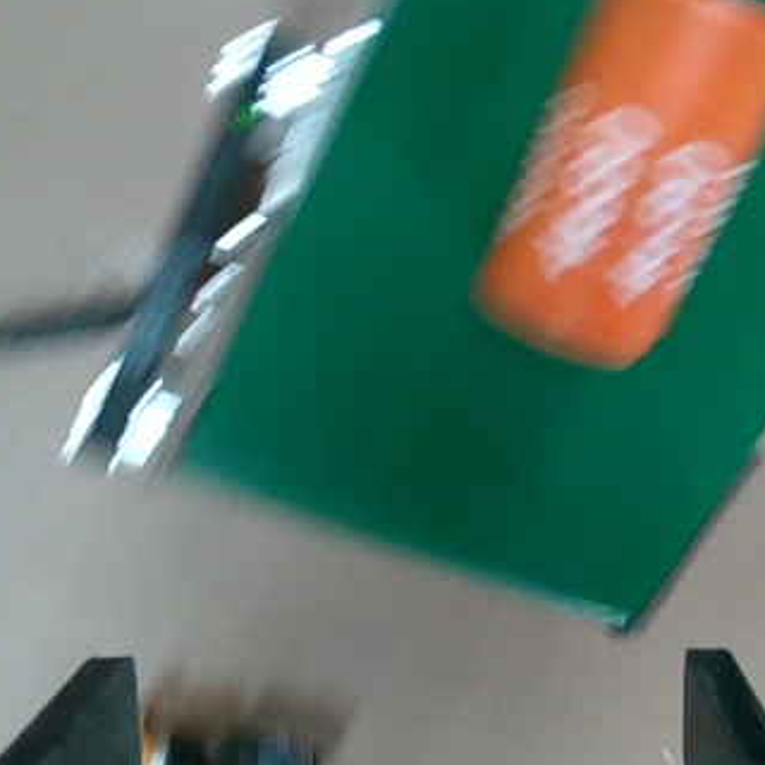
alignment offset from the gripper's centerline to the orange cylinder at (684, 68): Right: 0.05 meters, then up: 0.11 meters
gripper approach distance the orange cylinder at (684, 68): 0.04 meters
